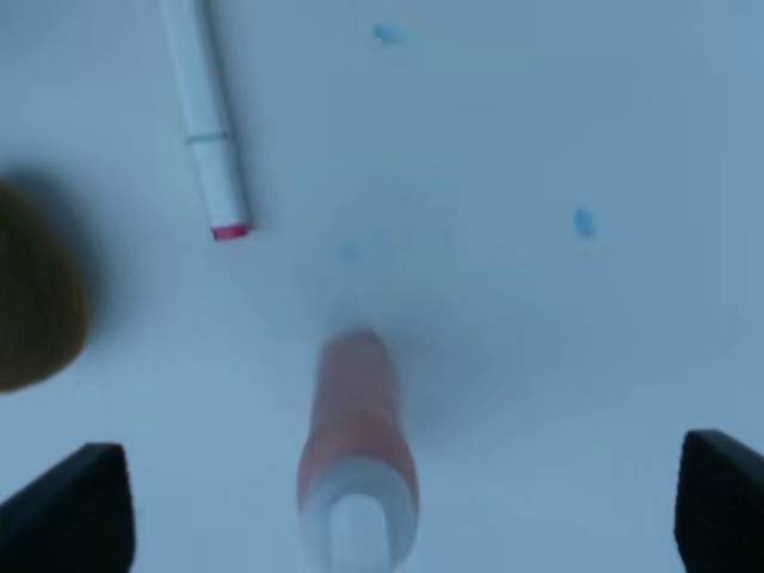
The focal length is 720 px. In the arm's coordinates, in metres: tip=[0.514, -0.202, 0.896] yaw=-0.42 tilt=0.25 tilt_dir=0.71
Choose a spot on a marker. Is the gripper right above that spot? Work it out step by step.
Marker: pixel (205, 119)
Spot straight below the gripper: (347, 301)
Offset right in the image: about -0.049 m
Offset up in the image: about 0.067 m
Image right, in the arm's axes = (cos(yaw), sin(yaw)) = (cos(-0.42), sin(-0.42)) = (0.913, -0.408)
Image up, in the arm's axes = (-sin(yaw), cos(yaw)) = (0.408, 0.913)
Move = offset right * image right + offset up * image up = -0.049 * (0.913, -0.408) + 0.067 * (0.408, 0.913) = (-0.017, 0.081) m
Goal = tip + move = (0.514, -0.202) + (-0.017, 0.081) = (0.497, -0.121) m
Length of the move = sqrt((-0.017)^2 + 0.081^2) = 0.083 m
Lined up (within 0.02 m)? 0.083 >= 0.02, so no
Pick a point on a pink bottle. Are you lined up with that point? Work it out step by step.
Pink bottle: pixel (356, 448)
Spot straight below the gripper: (347, 301)
Offset right in the image: about -0.004 m
Offset up in the image: about -0.023 m
Image right, in the arm's axes = (cos(yaw), sin(yaw)) = (cos(-0.42), sin(-0.42)) = (0.913, -0.408)
Image up, in the arm's axes = (-sin(yaw), cos(yaw)) = (0.408, 0.913)
Move = offset right * image right + offset up * image up = -0.004 * (0.913, -0.408) + (-0.023) * (0.408, 0.913) = (-0.013, -0.019) m
Goal = tip + move = (0.514, -0.202) + (-0.013, -0.019) = (0.501, -0.221) m
Length of the move = sqrt((-0.013)^2 + (-0.019)^2) = 0.023 m
Lined up (within 0.02 m)? 0.023 >= 0.02, so no
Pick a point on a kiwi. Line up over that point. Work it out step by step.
Kiwi: pixel (36, 300)
Spot straight below the gripper: (347, 301)
Offset right in the image: about -0.103 m
Offset up in the image: about 0.009 m
Image right, in the arm's axes = (cos(yaw), sin(yaw)) = (cos(-0.42), sin(-0.42)) = (0.913, -0.408)
Image up, in the arm's axes = (-sin(yaw), cos(yaw)) = (0.408, 0.913)
Move = offset right * image right + offset up * image up = -0.103 * (0.913, -0.408) + 0.009 * (0.408, 0.913) = (-0.090, 0.050) m
Goal = tip + move = (0.514, -0.202) + (-0.090, 0.050) = (0.424, -0.152) m
Length of the move = sqrt((-0.090)^2 + 0.050^2) = 0.103 m
Lined up before the move (within 0.02 m)? 0.103 >= 0.02, so no
